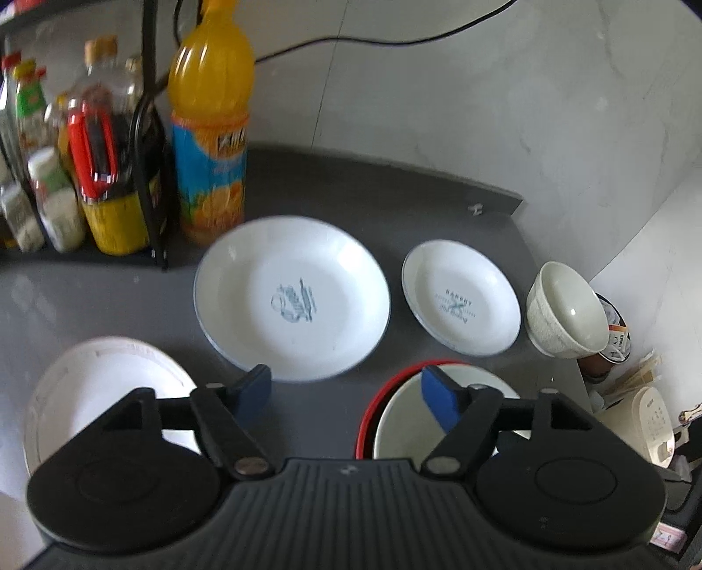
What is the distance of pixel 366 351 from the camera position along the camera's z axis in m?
0.317

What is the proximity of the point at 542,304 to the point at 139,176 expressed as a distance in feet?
1.560

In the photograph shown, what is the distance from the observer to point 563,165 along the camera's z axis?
518 millimetres

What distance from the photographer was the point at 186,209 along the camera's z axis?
324 mm

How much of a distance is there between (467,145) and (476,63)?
0.497 ft

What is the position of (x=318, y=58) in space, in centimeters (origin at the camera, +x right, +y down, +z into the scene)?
(-4.0, -31.2, 35.3)

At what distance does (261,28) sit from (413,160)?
0.321m

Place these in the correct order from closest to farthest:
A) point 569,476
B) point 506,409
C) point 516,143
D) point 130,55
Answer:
point 569,476 < point 506,409 < point 130,55 < point 516,143

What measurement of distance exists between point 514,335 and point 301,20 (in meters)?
0.486

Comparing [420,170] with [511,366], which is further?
[420,170]

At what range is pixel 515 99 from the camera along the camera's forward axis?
40.7 centimetres

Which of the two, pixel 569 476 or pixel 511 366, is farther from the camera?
pixel 511 366

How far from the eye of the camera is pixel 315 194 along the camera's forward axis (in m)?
0.484

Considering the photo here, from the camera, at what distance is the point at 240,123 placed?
0.890 feet

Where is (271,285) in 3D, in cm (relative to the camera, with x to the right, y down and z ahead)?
(-8.8, -0.9, 36.8)

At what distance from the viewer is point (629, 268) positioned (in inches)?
29.09

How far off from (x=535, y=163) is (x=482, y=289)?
30.2cm

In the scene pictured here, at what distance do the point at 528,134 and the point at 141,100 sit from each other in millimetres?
568

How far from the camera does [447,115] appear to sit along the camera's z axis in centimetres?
43.9

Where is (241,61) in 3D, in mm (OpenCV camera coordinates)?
(-92, -200, 220)

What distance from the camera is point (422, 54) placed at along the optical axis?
354mm

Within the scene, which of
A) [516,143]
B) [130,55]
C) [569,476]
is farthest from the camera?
[516,143]

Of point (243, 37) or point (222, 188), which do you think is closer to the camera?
point (243, 37)
